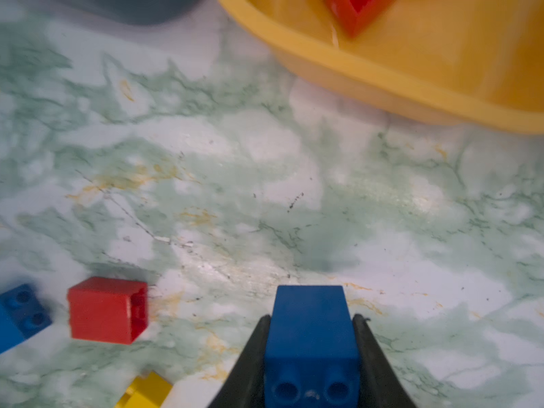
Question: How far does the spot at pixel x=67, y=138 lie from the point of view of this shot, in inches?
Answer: Close to 6.4 in.

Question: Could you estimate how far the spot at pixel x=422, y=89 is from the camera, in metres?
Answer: 0.062 m from the camera.

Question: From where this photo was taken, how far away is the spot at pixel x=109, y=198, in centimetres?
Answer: The camera is 16.3 cm from the spot at pixel x=109, y=198.

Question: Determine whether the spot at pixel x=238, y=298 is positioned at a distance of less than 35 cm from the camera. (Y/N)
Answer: Y

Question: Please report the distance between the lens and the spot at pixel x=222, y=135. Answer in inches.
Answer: Roughly 5.6 in.

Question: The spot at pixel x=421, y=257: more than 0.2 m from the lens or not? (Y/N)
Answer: N

